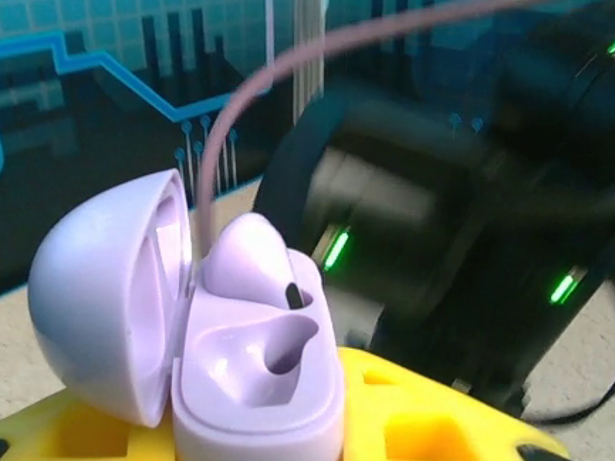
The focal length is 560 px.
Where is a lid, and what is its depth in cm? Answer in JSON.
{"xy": [112, 268], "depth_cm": 5.8}
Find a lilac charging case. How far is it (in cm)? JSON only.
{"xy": [245, 356], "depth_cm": 6.8}
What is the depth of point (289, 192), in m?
0.18
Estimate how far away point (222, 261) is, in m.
0.08
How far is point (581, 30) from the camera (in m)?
0.18
